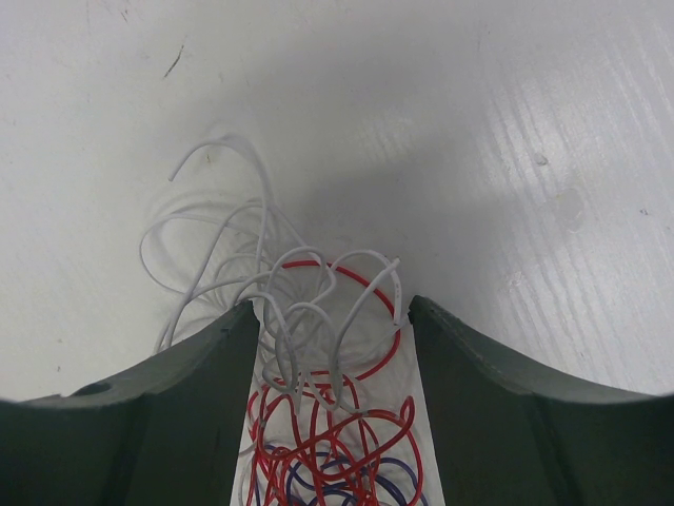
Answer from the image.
[request] If I'm looking through this camera, how far away is the spot at pixel x=417, y=469? Round it.
[reply] 17 centimeters.
[request] Camera-to-spot at pixel x=568, y=138 range? Round it.
[reply] 13 centimeters.
[request] How far does the camera sit from the spot at pixel x=189, y=280? Round it.
[reply] 18 centimeters.
